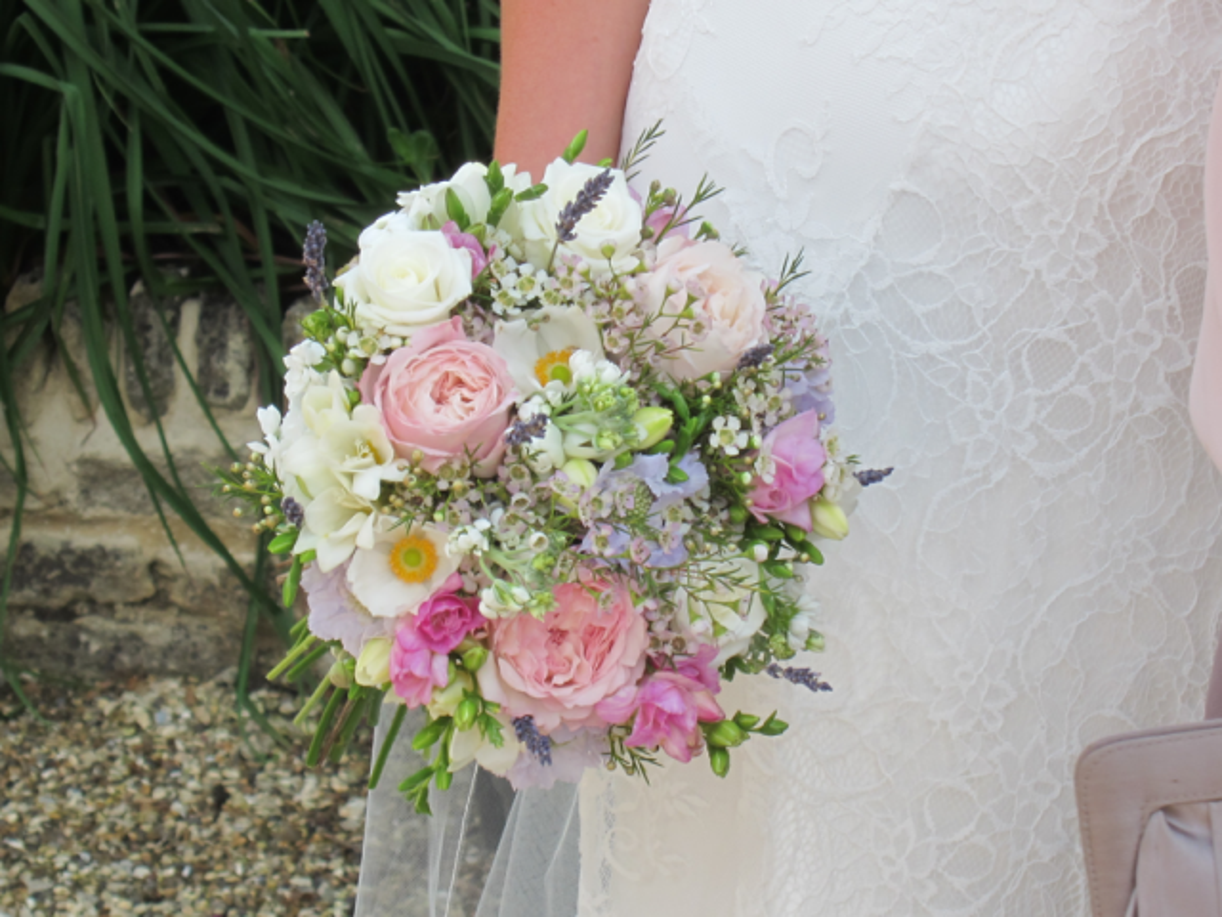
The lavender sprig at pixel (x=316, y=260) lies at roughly 74.2cm from the camera.
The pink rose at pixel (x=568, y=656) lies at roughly 73.4cm from the camera.
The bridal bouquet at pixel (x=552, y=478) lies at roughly 71.0cm from the camera.
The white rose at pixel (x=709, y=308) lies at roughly 74.2cm from the camera.
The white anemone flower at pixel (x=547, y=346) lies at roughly 74.7cm from the camera.
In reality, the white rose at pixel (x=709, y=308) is 6.1cm wide.
